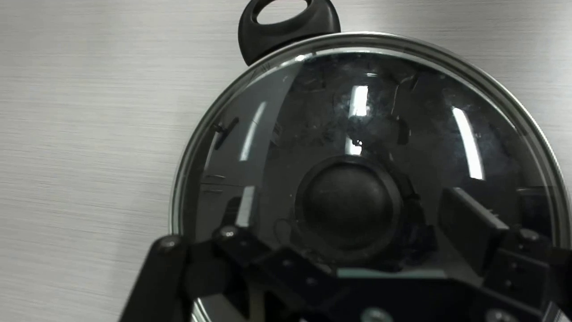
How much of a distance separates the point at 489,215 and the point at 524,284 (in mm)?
50

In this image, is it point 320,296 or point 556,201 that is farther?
point 556,201

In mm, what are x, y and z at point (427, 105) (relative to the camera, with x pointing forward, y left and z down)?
(198, -85, -34)

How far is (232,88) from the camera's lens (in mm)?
242

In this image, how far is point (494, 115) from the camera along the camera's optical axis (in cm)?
19.4

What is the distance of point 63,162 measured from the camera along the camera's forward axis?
0.400 metres

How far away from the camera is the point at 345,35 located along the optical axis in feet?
0.736

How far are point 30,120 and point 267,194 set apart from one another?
39.9 cm

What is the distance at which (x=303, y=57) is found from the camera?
231mm

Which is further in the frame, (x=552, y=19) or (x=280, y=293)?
(x=552, y=19)

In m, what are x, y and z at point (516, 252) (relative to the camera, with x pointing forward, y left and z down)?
(0.104, -0.072, 0.029)

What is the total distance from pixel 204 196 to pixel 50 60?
0.375m

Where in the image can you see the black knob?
(347, 197)

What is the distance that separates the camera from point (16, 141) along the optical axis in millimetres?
423

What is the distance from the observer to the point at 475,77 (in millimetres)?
199

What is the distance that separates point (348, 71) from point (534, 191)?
128mm

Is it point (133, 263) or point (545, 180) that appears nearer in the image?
point (545, 180)

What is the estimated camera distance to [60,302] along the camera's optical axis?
1.163 ft
